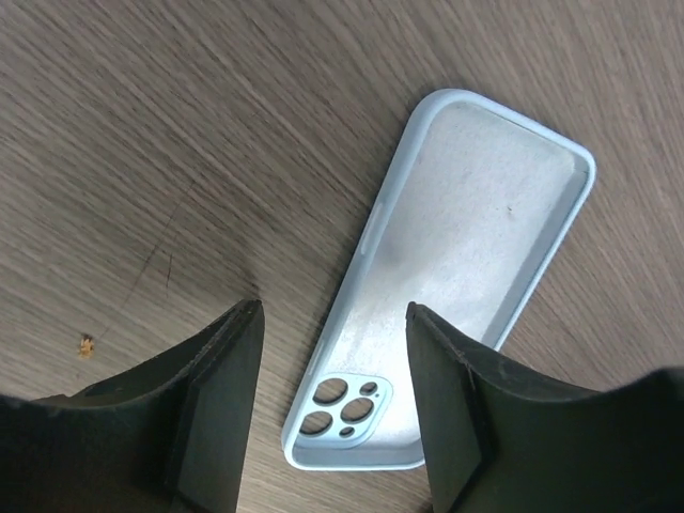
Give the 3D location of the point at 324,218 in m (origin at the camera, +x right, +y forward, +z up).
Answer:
(-0.007, 0.152, 0.015)

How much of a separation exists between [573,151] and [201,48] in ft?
0.454

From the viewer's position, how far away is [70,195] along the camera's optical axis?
124mm

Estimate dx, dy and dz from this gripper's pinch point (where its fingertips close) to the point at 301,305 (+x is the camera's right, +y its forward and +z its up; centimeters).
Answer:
(-1.3, 1.6, 0.0)

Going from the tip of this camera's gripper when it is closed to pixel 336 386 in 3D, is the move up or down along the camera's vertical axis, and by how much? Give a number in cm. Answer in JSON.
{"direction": "down", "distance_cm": 3.9}

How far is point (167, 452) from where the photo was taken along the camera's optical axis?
0.066 m

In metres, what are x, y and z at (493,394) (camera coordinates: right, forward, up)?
(0.025, 0.069, -0.022)

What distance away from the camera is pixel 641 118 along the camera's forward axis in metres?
0.175

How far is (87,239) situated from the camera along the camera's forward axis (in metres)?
0.131

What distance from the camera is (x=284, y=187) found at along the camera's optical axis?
0.470 ft

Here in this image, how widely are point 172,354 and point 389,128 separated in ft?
0.328

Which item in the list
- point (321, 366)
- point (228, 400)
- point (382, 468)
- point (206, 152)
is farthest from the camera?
point (382, 468)

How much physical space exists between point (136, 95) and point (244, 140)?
3.2cm

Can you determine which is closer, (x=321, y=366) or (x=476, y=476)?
(x=476, y=476)

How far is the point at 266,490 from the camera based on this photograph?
207 mm

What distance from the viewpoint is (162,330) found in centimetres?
15.3

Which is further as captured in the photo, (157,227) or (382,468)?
(382,468)

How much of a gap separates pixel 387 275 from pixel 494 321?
63 mm

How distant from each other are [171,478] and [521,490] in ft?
0.181

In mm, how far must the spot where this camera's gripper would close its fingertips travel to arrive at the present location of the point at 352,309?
20

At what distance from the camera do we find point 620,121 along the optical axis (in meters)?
0.173

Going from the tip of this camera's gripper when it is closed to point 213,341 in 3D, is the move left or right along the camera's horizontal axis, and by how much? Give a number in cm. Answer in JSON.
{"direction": "left", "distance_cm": 2.8}

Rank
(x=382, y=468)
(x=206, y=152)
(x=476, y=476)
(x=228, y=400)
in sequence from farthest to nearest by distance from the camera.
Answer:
1. (x=382, y=468)
2. (x=206, y=152)
3. (x=228, y=400)
4. (x=476, y=476)

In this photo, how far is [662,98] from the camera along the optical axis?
6.86 inches

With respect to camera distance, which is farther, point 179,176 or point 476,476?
point 179,176

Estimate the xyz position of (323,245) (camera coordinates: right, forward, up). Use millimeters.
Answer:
(-7, 157, 5)

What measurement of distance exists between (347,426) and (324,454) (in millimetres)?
17
